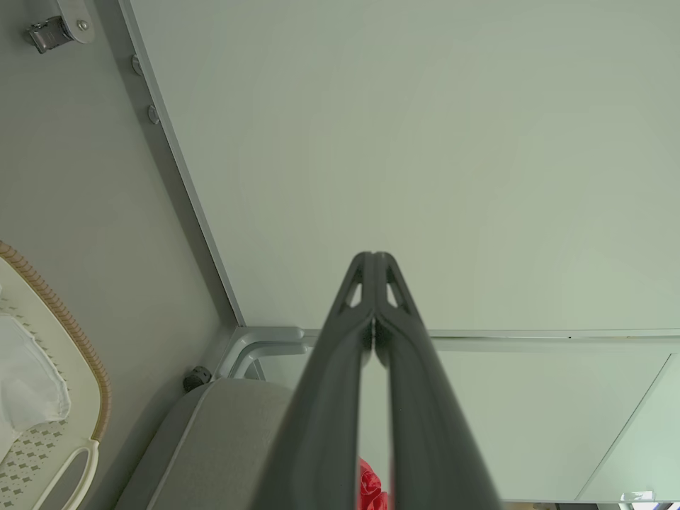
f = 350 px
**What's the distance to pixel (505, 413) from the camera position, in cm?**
96 centimetres

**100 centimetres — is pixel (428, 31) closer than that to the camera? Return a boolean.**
true

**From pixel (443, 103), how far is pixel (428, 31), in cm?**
12 centimetres

